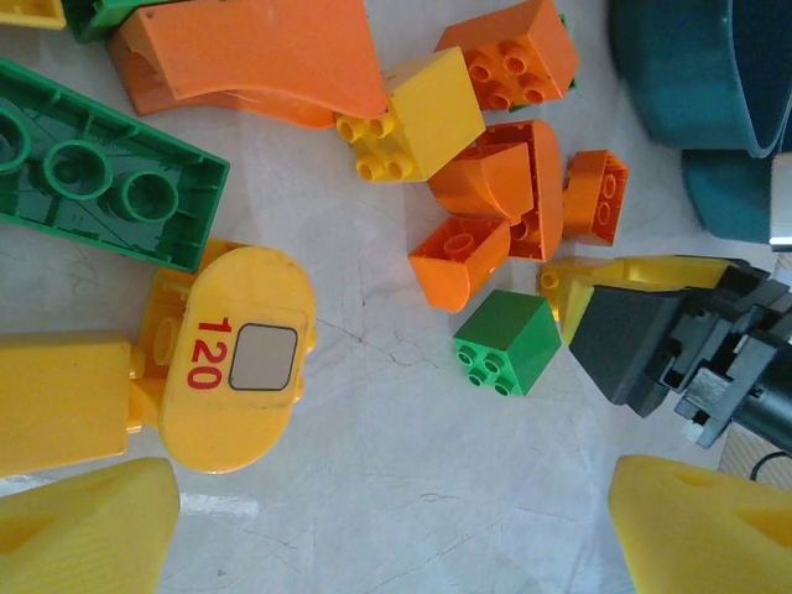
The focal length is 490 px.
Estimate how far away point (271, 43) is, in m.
0.122
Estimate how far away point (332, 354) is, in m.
0.191
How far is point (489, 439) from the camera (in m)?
0.273
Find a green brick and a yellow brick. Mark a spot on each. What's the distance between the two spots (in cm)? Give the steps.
Green brick: at (507, 343), depth ≈ 21.9 cm
Yellow brick: at (433, 120), depth ≈ 16.4 cm
Gap in the image plane ≈ 8.9 cm
Depth gap = 21.9 - 16.4 = 5.5 cm
Straight-line distance = sqrt(gap in the image plane^2 + depth gap^2) = sqrt(8.9^2 + 5.5^2) = 10.5 cm
